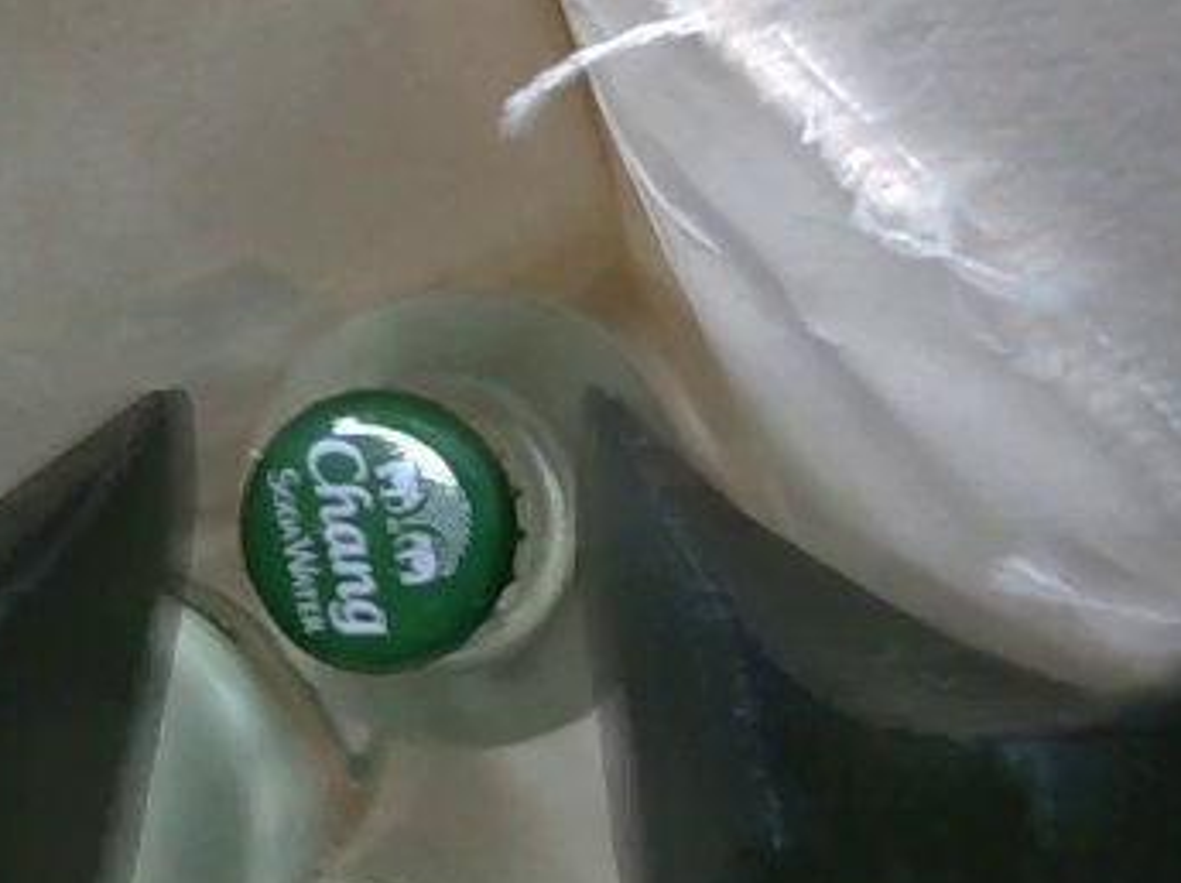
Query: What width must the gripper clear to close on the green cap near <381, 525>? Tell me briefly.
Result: It measures about 26 mm.
